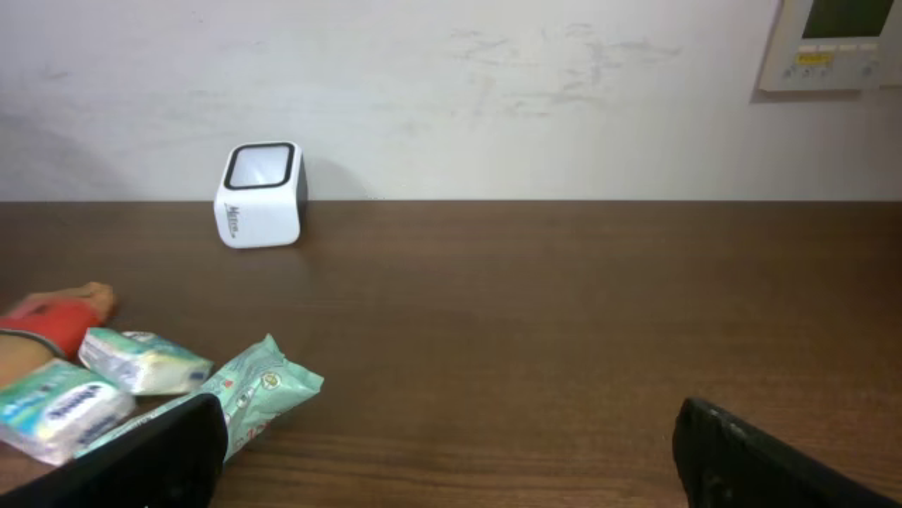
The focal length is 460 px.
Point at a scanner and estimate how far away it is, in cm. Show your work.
Location: (261, 196)
Edges: (216, 195), (303, 195)
Apparent size = 303 - 216 = 87 px
True size: about 9.4 cm
Distance from the camera = focal length * true size / apparent size = 460 * 9.4 / 87 = 49.7 cm
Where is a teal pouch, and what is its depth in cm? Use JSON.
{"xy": [261, 388], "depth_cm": 27.4}
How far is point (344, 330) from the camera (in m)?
0.394
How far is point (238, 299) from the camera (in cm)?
43.6
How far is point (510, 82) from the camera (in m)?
0.555
